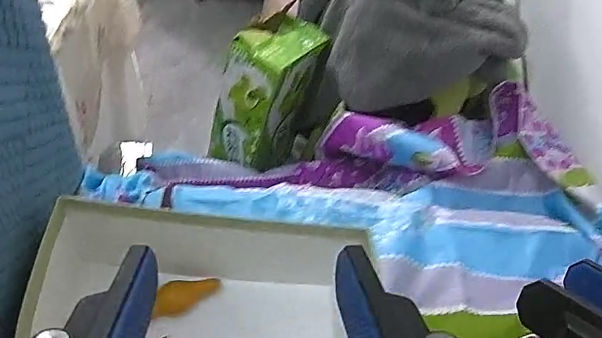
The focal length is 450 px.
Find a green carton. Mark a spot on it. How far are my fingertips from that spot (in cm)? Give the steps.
Where the fingertips would meet: pixel (243, 259), depth ≈ 13.1 cm
Green carton: pixel (277, 57), depth ≈ 76.7 cm
Forward = object depth − fingertip depth = 76.7 − 13.1 = 63.6 cm
Right of the fingertips ≈ 5.6 cm
Down from the fingertips ≈ -18.1 cm
Distance = √(forward² + right² + down²) = √(63.6² + 5.6² + (-18.1)²) = 66.4 cm
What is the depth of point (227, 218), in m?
0.327
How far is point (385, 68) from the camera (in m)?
0.710
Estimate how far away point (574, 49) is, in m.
0.687
